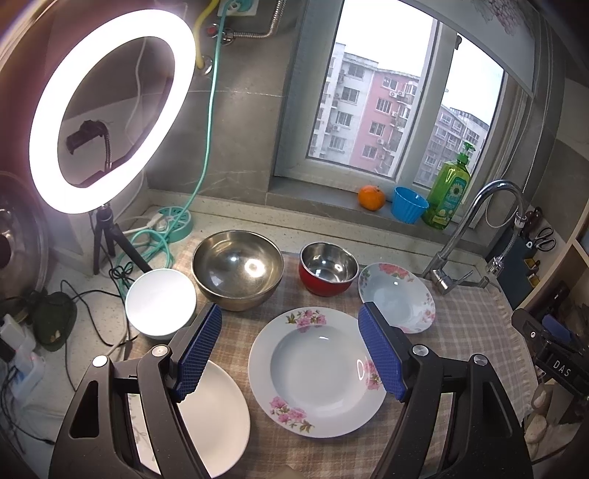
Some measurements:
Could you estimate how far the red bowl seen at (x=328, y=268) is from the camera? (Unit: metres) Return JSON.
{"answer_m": 0.438}
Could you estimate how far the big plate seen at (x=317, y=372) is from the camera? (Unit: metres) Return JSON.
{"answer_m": 0.289}
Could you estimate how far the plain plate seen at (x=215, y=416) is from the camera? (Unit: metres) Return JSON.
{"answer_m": 0.216}
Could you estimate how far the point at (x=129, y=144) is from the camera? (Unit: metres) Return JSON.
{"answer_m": 0.407}
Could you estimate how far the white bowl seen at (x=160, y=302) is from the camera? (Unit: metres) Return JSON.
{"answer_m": 0.267}
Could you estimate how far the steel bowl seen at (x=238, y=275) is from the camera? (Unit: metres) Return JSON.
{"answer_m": 0.364}
